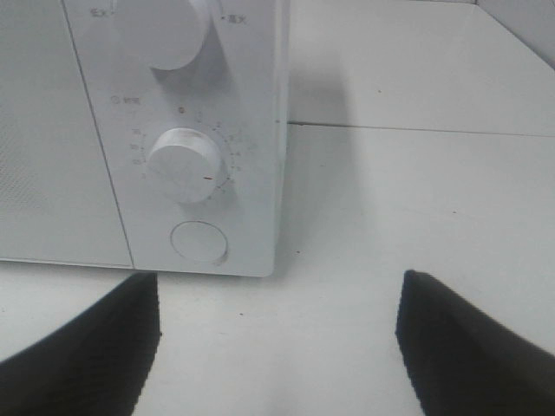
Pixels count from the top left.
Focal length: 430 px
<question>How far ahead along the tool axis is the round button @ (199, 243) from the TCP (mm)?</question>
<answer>142mm.</answer>
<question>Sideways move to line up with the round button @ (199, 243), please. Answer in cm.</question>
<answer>Left by 5cm.</answer>
